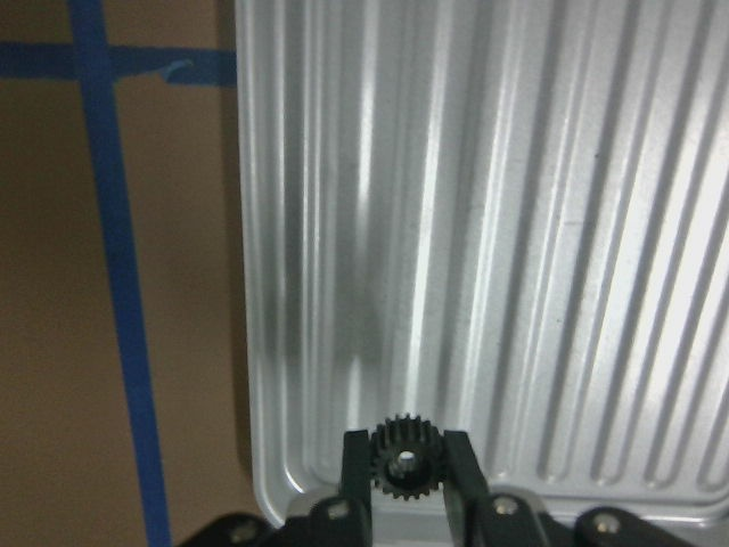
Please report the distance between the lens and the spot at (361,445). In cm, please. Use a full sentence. Looking through the camera, the spot at (361,445) is about 14.4 centimeters away.
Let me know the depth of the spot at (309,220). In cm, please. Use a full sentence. The image puts the spot at (309,220) at a depth of 16.8 centimeters.
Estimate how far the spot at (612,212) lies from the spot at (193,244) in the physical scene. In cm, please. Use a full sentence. The distance separating the spot at (193,244) and the spot at (612,212) is roughly 13.5 centimeters.
